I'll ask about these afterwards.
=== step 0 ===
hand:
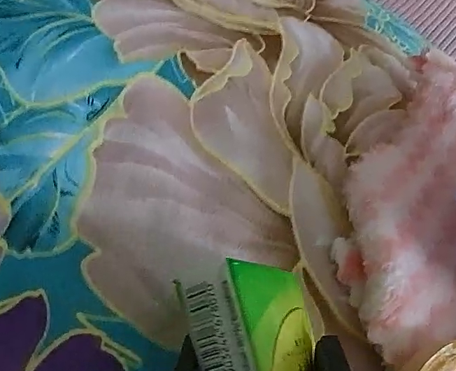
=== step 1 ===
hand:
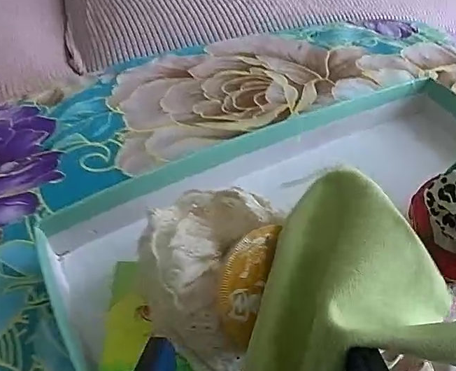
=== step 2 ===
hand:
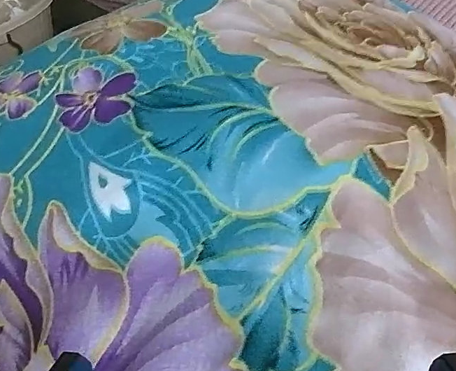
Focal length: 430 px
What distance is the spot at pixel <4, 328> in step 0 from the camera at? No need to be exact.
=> approximately 12 centimetres
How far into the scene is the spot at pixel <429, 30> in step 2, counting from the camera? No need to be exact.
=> approximately 31 centimetres
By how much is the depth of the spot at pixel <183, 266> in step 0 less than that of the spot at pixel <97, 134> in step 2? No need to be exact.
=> 5 centimetres
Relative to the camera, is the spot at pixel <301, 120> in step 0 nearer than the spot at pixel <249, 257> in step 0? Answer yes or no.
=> no
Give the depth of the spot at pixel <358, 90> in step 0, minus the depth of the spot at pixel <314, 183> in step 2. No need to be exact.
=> 5 centimetres
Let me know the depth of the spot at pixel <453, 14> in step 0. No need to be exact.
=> approximately 39 centimetres
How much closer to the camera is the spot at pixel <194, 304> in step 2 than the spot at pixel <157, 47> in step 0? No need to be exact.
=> 4 centimetres
